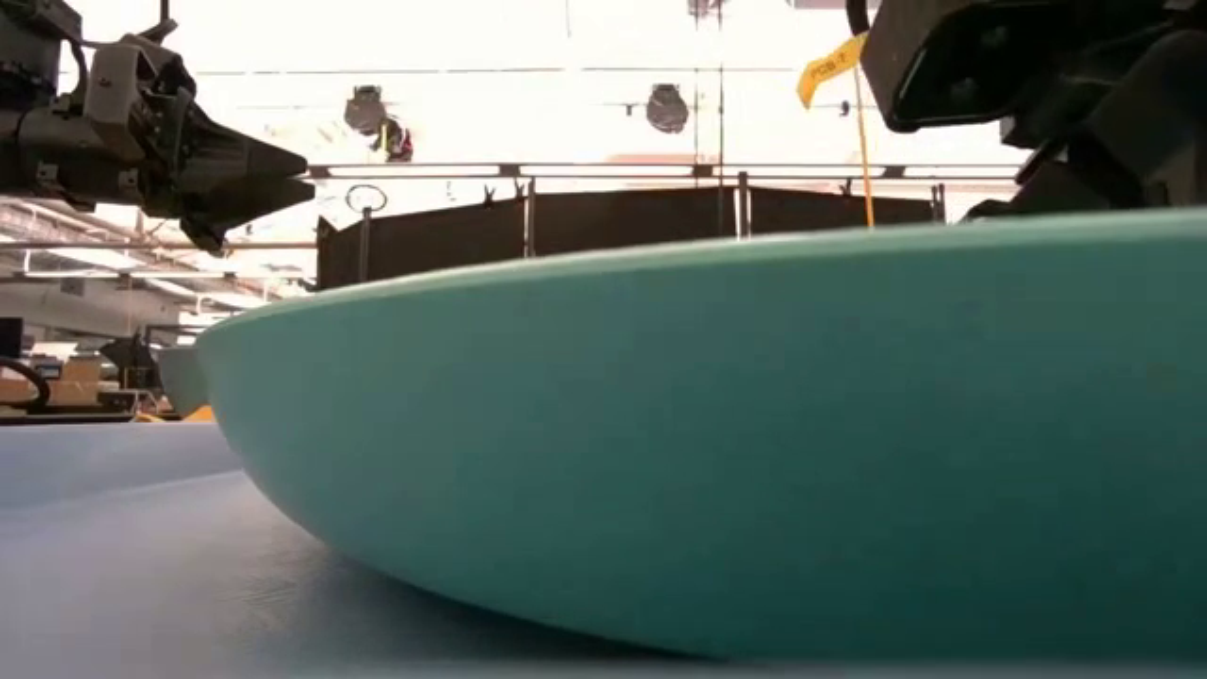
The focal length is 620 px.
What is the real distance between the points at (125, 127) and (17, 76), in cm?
14.2
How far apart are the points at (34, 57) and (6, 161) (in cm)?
7.3
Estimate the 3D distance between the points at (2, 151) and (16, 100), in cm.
5.9
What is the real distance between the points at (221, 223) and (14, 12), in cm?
16.1
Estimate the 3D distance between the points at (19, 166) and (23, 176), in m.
0.006
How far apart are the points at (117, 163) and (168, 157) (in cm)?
2.5
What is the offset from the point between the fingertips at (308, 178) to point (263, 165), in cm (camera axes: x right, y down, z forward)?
-1.3, 0.1, -3.5
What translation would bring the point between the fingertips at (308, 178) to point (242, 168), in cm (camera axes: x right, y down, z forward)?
-2.2, 0.5, -4.3
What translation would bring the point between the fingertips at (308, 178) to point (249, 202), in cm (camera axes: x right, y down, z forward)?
-4.6, 1.6, 0.7
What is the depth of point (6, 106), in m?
0.375
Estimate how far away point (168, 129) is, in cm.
36.8
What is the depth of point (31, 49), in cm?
38.6
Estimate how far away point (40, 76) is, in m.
0.391
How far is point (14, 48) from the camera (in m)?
0.379
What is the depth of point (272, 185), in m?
0.451
